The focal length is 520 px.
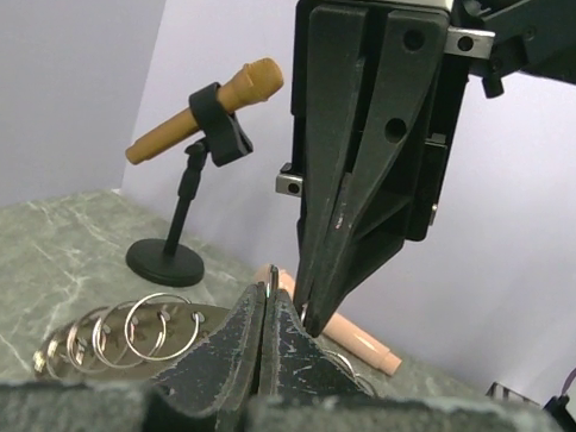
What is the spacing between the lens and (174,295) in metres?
0.66

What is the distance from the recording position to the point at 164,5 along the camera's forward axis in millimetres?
841

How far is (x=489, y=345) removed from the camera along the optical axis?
0.73 meters

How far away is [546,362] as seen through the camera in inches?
27.88

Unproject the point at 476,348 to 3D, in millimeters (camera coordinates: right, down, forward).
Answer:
(277, 194, 743)

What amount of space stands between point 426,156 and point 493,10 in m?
0.10

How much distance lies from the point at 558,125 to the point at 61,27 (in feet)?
2.16

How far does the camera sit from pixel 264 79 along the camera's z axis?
0.61 m

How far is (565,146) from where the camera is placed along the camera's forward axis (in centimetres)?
65.2

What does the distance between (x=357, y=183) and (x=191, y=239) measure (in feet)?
2.20

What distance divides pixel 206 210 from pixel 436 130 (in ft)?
2.26

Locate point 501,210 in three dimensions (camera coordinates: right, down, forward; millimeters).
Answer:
(290, -8, 695)

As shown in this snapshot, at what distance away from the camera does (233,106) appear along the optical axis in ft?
2.10

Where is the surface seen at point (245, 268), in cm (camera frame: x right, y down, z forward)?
(-6.7, 8.3, 81.0)

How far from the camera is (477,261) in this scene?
28.35 inches

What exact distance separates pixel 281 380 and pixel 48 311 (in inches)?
21.36

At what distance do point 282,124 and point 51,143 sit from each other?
0.34 m

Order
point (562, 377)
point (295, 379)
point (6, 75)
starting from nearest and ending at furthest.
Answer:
point (295, 379) < point (6, 75) < point (562, 377)

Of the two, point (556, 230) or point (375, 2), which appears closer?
point (375, 2)

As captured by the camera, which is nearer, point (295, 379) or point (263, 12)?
point (295, 379)

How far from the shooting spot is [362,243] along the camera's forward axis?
0.710 ft

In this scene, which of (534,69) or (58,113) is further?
(58,113)

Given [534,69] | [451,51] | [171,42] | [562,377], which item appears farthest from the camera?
[171,42]
